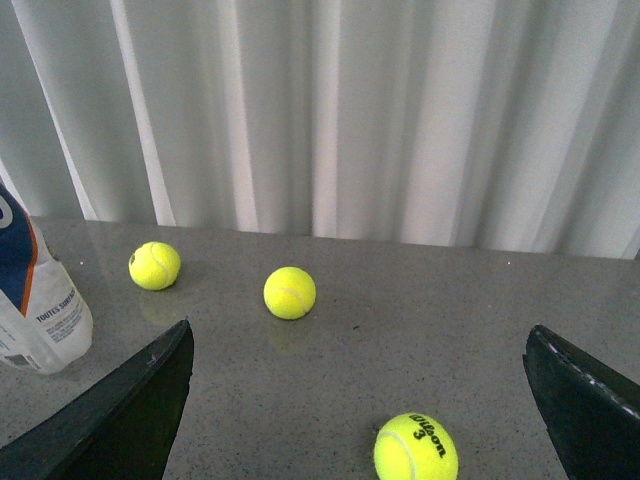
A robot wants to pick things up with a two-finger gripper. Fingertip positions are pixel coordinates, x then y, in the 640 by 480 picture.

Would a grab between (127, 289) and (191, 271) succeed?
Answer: No

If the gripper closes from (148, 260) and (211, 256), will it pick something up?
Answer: No

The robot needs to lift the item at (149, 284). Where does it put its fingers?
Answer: [[124, 275], [186, 260]]

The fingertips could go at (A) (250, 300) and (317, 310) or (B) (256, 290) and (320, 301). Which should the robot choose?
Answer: B

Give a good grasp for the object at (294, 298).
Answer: [[258, 292], [321, 295]]

